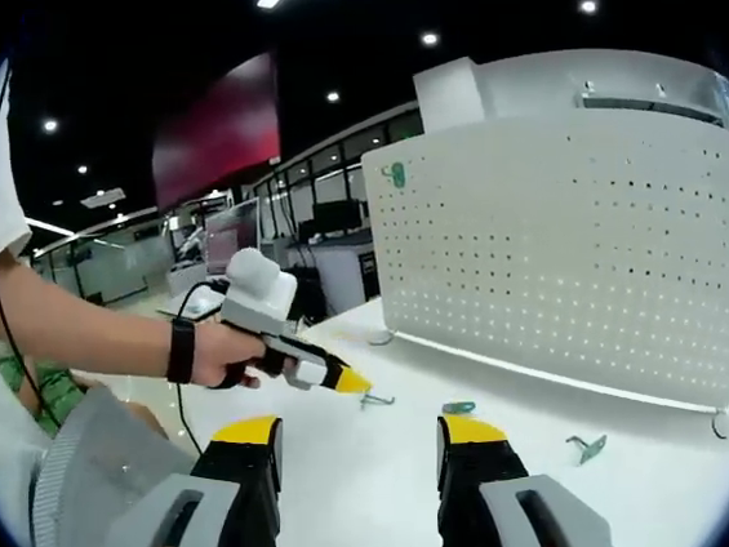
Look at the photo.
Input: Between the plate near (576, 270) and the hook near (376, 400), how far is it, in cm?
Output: 33.2 centimeters
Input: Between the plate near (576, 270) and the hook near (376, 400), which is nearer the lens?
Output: the plate
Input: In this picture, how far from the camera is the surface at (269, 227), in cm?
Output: 604.7 centimeters
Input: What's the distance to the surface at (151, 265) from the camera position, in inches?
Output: 175.2 inches
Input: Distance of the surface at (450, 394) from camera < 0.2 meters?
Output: no
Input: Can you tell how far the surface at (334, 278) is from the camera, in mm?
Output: 2626 millimeters
